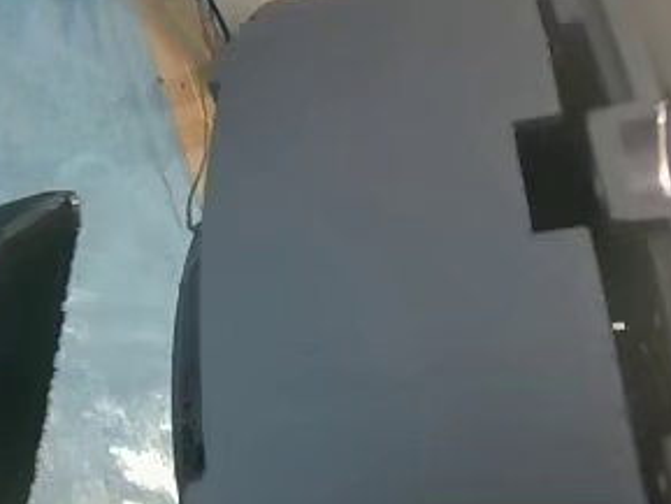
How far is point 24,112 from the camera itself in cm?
35.1

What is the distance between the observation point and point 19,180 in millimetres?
320

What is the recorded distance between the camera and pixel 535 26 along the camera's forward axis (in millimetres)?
82

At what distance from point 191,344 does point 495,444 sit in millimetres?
25

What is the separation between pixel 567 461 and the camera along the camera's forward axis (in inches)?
2.65

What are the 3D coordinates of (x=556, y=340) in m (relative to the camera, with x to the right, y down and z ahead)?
(0.016, 0.006, 0.070)

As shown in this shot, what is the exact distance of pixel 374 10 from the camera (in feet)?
0.293

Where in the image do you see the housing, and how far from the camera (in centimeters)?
[416, 370], 7.0 centimeters

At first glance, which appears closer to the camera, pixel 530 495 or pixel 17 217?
pixel 530 495

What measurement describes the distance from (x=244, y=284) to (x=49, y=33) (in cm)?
39.4

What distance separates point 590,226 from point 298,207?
0.076 ft

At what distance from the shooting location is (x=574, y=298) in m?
0.070

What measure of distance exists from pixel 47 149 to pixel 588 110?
31.9cm

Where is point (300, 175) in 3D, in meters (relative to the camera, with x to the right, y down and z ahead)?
(-0.003, -0.007, 0.078)

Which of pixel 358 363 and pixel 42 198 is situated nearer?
pixel 358 363

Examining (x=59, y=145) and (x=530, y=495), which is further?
(x=59, y=145)

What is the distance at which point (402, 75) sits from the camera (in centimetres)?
8.2

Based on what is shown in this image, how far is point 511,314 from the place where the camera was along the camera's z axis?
0.071m
